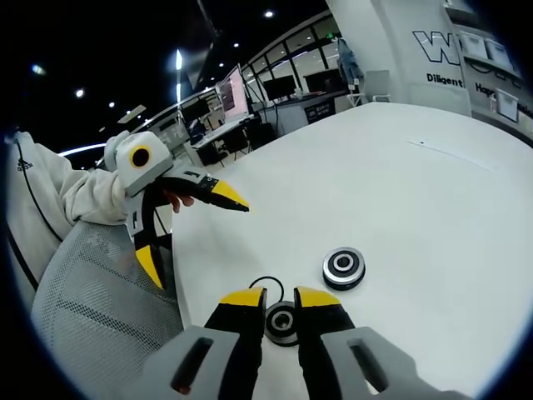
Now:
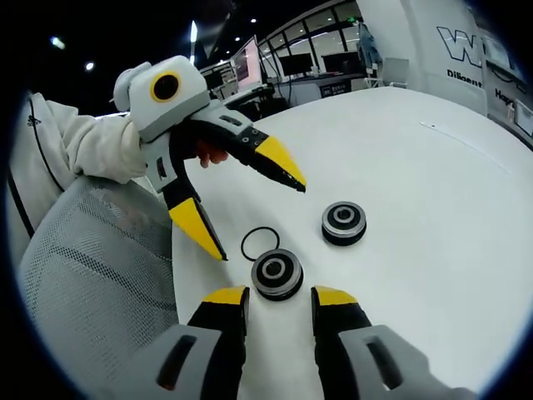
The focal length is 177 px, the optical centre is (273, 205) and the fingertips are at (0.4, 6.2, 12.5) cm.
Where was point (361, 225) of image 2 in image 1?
[361, 269]
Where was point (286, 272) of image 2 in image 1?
[294, 323]
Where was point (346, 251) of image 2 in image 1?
[348, 294]
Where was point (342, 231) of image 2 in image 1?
[343, 278]
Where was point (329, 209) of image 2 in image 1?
[329, 257]
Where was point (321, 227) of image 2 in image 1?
[323, 275]
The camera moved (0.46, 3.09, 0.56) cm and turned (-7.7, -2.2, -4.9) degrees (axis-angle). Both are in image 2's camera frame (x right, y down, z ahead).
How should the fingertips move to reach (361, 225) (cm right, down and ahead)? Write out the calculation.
Same point in image 1: (361, 269)
Lens distortion: too large to triangulate
Estimated depth ~ 14.2 cm
Right of the camera ~ 7.8 cm
Down from the camera ~ 1.8 cm
From the fingertips = (right, down, depth) - fingertips = (7.8, 1.8, 14.2) - (0.4, 6.2, 12.5) = (7.4, -4.4, 1.7) cm
Is that point where the fingertips would close? no
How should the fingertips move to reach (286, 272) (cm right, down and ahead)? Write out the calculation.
Same point in image 1: (294, 323)
Lens distortion: too large to triangulate
Estimated depth ~ 13.1 cm
Right of the camera ~ 1.0 cm
Down from the camera ~ 5.3 cm
From the fingertips = (right, down, depth) - fingertips = (1.0, 5.3, 13.1) - (0.4, 6.2, 12.5) = (0.6, -0.9, 0.6) cm
Is that point where the fingertips would close? maybe
